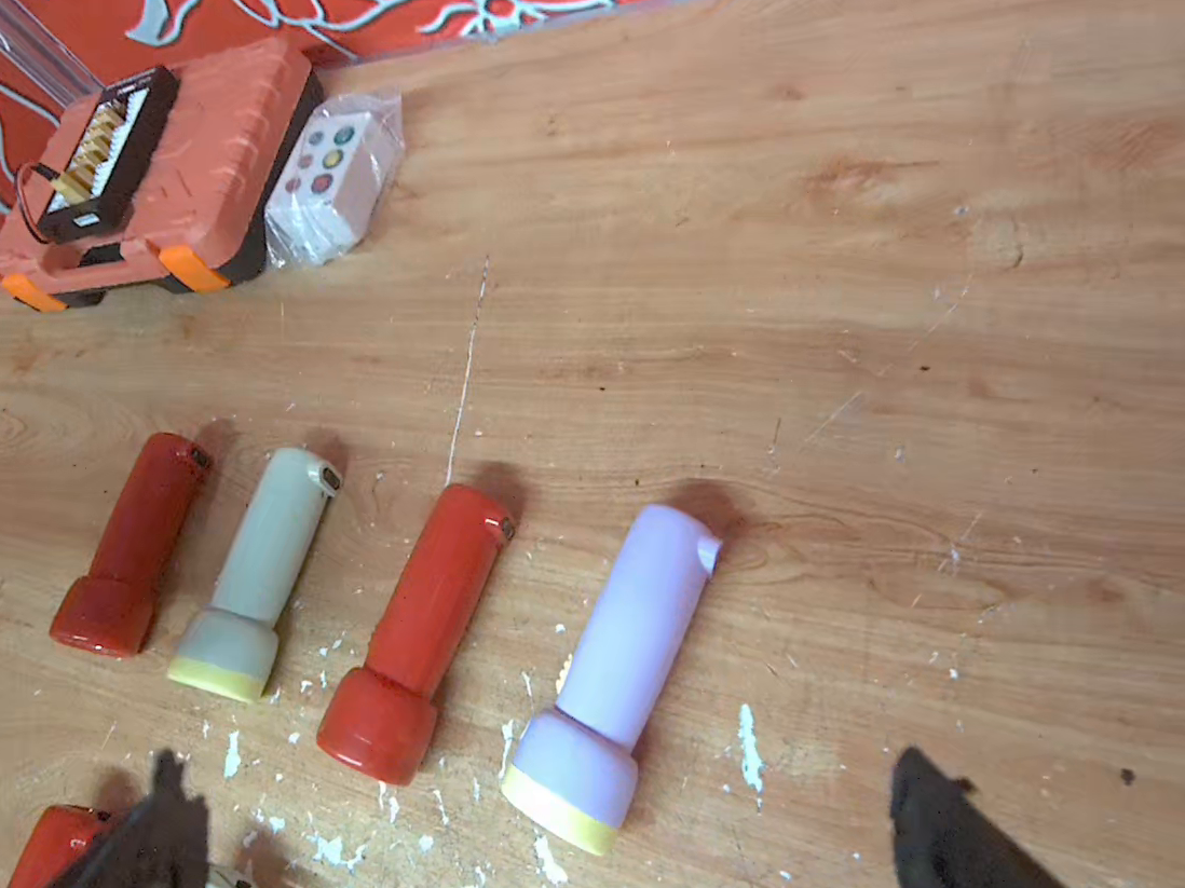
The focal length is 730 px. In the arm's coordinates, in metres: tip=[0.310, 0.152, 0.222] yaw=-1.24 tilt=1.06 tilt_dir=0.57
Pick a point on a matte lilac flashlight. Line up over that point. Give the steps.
Matte lilac flashlight: at (571, 779)
Spot straight below the gripper: (776, 861)
Error right in the picture ≈ -0.062 m
Error up in the picture ≈ 0.023 m
Picture right, in the arm's axes = (cos(yaw), sin(yaw)) = (cos(-1.24), sin(-1.24)) = (0.325, -0.946)
Picture up, in the arm's axes = (-sin(yaw), cos(yaw)) = (0.946, 0.325)
Move = error right × picture right + error up × picture up = -0.062 × (0.325, -0.946) + 0.023 × (0.946, 0.325) = (0.002, 0.066) m
New position = tip + move = (0.310, 0.152) + (0.002, 0.066) = (0.312, 0.218) m
Distance to move = √(0.002² + 0.066²) = 0.066 m
Lined up to begin with (within 0.02 m)? 0.066 ≥ 0.02, so no
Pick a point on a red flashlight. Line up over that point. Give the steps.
Red flashlight: at (377, 721)
Spot straight below the gripper: (776, 861)
Error right in the picture ≈ -0.149 m
Error up in the picture ≈ 0.047 m
Picture right, in the arm's axes = (cos(yaw), sin(yaw)) = (cos(-1.24), sin(-1.24)) = (0.325, -0.946)
Picture up, in the arm's axes = (-sin(yaw), cos(yaw)) = (0.946, 0.325)
Move = error right × picture right + error up × picture up = -0.149 × (0.325, -0.946) + 0.047 × (0.946, 0.325) = (-0.004, 0.156) m
New position = tip + move = (0.310, 0.152) + (-0.004, 0.156) = (0.306, 0.308) m
Distance to move = √((-0.004)² + 0.156²) = 0.156 m
Lined up to begin with (within 0.02 m)? 0.156 ≥ 0.02, so no
